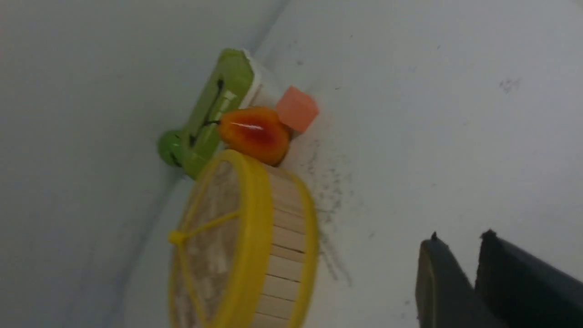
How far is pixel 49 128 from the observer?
0.76 metres

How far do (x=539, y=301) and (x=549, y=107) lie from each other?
202mm

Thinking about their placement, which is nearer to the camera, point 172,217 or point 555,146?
point 555,146

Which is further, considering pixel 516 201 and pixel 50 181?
pixel 50 181

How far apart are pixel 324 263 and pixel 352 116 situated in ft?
0.50

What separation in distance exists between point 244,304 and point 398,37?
294 millimetres

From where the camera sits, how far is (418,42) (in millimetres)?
379

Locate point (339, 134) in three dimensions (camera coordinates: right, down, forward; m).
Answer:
(0.051, -0.036, 0.440)

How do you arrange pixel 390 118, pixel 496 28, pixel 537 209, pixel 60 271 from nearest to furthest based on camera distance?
pixel 537 209
pixel 496 28
pixel 390 118
pixel 60 271

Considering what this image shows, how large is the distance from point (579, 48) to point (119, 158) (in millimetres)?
793

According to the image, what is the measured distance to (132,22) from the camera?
714mm

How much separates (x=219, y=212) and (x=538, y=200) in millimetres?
291

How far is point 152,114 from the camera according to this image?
2.683 ft

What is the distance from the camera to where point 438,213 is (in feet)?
0.97

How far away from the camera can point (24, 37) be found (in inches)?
26.47

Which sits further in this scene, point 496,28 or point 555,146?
point 496,28

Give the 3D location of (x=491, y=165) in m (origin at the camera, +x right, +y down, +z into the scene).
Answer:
(0.130, -0.002, 0.271)

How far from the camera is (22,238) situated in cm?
82.8

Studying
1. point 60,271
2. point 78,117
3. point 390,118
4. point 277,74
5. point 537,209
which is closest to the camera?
point 537,209

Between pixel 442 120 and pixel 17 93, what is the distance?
70.9 cm

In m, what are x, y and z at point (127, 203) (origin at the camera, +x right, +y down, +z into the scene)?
(-0.356, 0.078, 0.896)

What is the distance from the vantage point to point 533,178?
0.800 ft

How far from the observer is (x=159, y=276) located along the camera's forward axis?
0.81m
